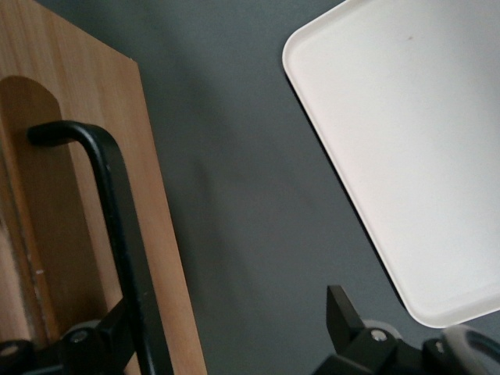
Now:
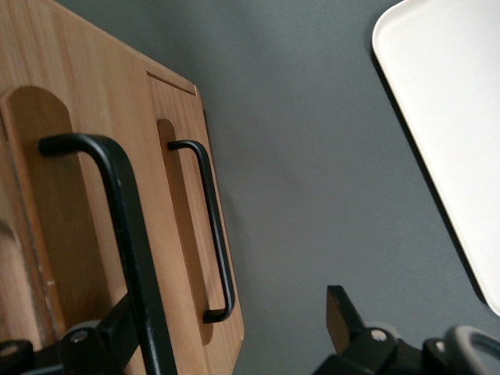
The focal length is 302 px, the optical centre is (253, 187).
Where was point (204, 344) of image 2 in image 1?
hidden
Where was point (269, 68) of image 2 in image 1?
[193, 89]
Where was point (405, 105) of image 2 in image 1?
[319, 120]
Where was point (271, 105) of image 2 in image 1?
[196, 123]
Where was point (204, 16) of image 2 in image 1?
[132, 42]
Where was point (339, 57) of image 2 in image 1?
[255, 76]
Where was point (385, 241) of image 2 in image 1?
[308, 251]
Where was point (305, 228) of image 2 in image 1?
[233, 240]
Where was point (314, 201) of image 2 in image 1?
[240, 214]
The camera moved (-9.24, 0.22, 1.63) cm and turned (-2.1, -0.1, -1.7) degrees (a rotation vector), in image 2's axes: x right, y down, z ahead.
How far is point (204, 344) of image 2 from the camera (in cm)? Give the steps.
Same point in image 1: hidden, so can't triangulate
Depth by eye ≈ 25.7 cm
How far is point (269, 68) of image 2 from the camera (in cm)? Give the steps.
Same point in image 1: (193, 89)
Lens distortion: small
Corrected for the turn = (193, 89) rotated by (2.1, 0.1, 1.7) degrees = (196, 75)
Disparity in x = 196 − 269 = -73 px
Pixels from centre = 196 − 253 = -57 px
Depth = (focal length × move right − pixels from centre × move ahead) ÷ disparity = (302 × (-9.24) − (-57) × 1.63) ÷ (-73) = (-2790.48 − (-92.91)) ÷ (-73) = -2697.57 ÷ (-73) = 37.0 cm
